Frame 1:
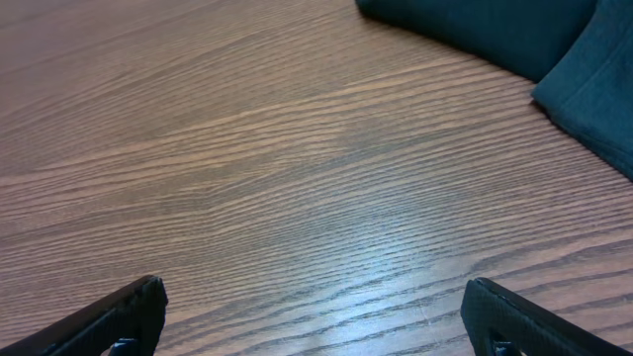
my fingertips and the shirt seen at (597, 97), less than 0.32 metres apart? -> yes
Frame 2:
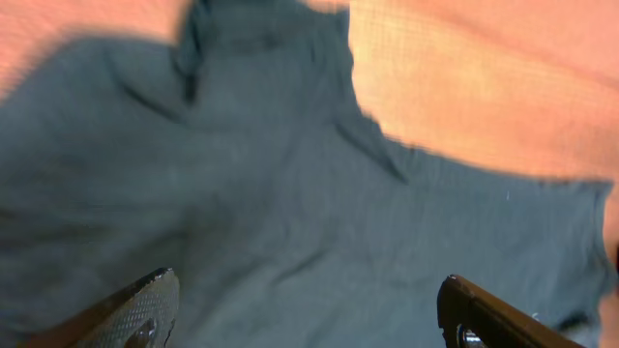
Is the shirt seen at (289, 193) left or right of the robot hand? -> left
